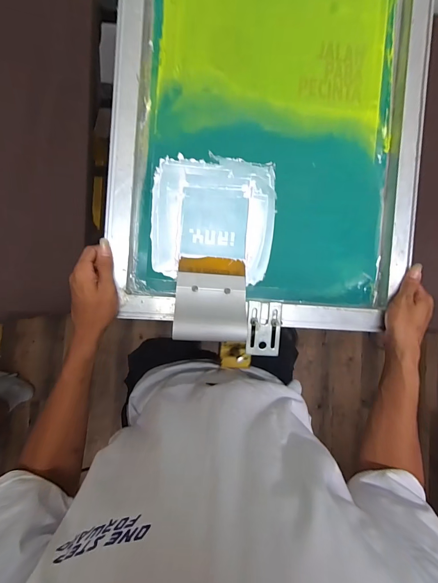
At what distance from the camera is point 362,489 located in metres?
0.36

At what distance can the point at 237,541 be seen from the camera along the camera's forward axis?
0.20 meters

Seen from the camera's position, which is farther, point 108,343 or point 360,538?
point 108,343

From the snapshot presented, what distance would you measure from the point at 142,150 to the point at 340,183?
31.3 cm

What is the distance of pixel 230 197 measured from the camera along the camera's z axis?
1.491 feet

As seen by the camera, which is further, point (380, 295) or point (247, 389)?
point (380, 295)

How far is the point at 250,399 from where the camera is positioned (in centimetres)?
40.1

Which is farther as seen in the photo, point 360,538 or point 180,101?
point 180,101

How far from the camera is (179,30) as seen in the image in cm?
43.6

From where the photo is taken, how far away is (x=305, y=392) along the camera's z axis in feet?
4.52

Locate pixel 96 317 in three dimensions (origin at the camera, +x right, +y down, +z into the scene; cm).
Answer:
(-15.9, 3.3, 37.7)

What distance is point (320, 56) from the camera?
45.7 centimetres

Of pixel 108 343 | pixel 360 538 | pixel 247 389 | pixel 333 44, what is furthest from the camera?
pixel 108 343

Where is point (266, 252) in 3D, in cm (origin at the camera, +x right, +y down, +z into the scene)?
(7.5, -6.2, 46.1)

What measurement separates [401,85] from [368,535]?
59.8 cm

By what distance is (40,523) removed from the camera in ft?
0.89

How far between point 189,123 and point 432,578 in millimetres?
571

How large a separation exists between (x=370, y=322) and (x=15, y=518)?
19.16 inches

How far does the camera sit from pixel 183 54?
43.7 centimetres

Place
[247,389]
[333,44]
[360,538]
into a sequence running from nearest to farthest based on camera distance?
[360,538]
[247,389]
[333,44]

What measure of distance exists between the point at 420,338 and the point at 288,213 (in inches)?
10.40

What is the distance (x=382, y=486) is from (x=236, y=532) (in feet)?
0.79

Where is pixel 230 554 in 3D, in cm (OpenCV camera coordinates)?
(0.8, 17.8, 19.6)
